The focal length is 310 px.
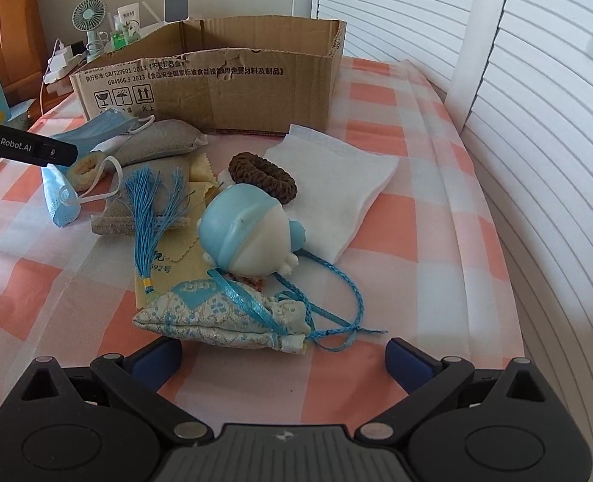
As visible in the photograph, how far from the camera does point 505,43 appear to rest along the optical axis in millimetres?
250

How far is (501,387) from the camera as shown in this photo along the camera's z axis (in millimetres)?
62

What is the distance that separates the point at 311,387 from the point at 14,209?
307 mm

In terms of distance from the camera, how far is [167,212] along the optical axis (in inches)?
7.42

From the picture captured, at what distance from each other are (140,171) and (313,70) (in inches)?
5.83

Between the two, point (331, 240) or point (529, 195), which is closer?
point (331, 240)

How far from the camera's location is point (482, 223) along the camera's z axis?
0.728 feet

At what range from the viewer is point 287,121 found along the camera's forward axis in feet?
0.85

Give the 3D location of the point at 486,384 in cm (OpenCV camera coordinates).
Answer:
(5.6, 4.0, 7.3)

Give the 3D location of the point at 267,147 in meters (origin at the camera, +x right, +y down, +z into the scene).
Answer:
(-0.025, -0.082, 0.267)

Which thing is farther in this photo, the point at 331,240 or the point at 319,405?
the point at 331,240

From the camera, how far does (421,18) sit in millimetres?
408

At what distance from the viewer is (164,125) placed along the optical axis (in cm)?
24.8

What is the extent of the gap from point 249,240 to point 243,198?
0.92 inches

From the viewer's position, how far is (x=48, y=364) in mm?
65

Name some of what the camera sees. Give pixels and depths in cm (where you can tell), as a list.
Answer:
- blue-white plush (249, 234): 15.6 cm
- white cloth (337, 186): 22.2 cm
- brown hair tie (261, 174)
- blue tassel (149, 213): 18.4 cm
- blue face mask (62, 196): 18.5 cm
- patterned sachet (227, 319): 13.3 cm

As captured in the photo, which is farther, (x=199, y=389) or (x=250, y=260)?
(x=250, y=260)

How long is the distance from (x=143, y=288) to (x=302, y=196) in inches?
4.69
